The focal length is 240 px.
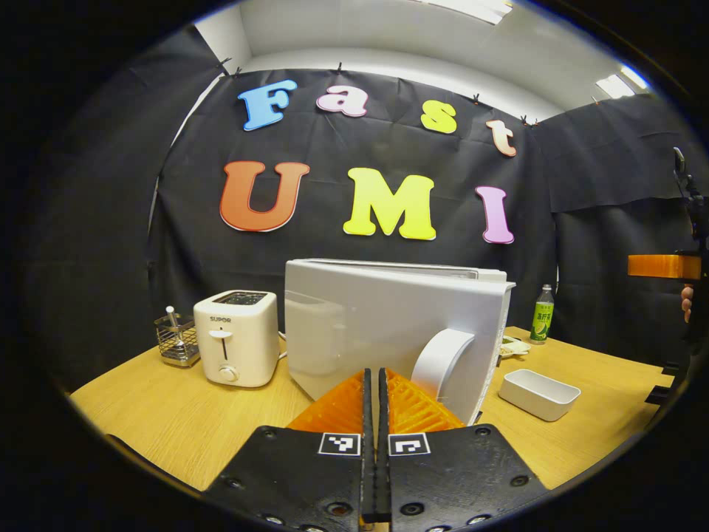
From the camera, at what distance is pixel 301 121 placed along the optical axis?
79.7 centimetres

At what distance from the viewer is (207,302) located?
0.352 m

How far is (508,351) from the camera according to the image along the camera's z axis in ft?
1.621

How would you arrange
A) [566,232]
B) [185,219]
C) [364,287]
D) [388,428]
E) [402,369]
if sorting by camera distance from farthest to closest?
1. [566,232]
2. [185,219]
3. [364,287]
4. [402,369]
5. [388,428]

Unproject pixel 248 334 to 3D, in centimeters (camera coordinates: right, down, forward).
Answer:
(-17.1, 12.1, 33.5)

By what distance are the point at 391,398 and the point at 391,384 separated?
16 mm

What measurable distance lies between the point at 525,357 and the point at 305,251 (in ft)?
2.556

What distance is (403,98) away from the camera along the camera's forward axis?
85.4 centimetres

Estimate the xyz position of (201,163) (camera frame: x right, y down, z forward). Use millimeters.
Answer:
(-631, -460, 717)

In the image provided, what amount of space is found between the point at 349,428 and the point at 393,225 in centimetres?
82.7

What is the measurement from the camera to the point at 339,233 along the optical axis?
2.702 feet

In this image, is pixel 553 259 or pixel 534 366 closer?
pixel 534 366

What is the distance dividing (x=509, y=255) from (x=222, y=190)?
1227 mm

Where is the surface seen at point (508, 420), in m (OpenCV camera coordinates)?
(0.220, 0.264, 0.222)

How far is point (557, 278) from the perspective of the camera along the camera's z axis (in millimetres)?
898

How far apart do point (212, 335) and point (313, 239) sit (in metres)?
0.555

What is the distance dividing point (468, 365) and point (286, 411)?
0.294 m

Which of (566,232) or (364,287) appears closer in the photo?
(364,287)

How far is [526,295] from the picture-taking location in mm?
890

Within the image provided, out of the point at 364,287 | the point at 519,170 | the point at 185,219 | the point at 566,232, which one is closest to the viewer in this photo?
the point at 364,287

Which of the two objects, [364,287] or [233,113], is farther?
[233,113]

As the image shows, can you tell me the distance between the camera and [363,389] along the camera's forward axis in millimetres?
121

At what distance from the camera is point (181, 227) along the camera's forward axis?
706mm
